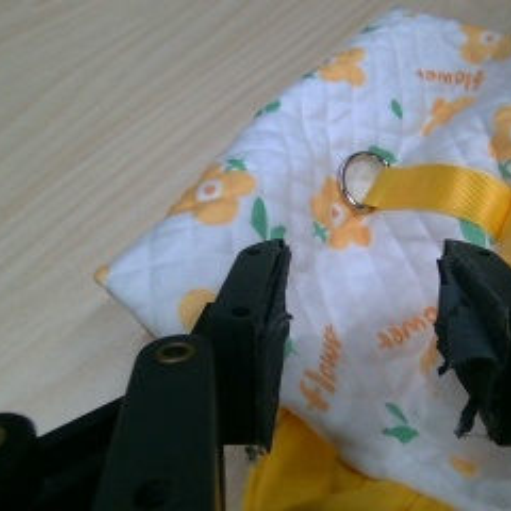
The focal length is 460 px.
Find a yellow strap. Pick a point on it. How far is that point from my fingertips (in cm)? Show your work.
Where the fingertips would meet: at (367, 282), depth ~ 11.2 cm
Yellow strap: at (439, 192), depth ~ 15.4 cm
Ahead = object depth - fingertip depth = 15.4 - 11.2 = 4.2 cm
Right of the fingertips ~ 2.8 cm
Down from the fingertips ~ -2.7 cm
Straight-line distance = sqrt(ahead**2 + right**2 + down**2) = sqrt(4.2**2 + 2.8**2 + (-2.7)**2) = 5.7 cm
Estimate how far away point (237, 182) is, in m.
0.143
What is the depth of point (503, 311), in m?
0.075
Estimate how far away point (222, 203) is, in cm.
13.7
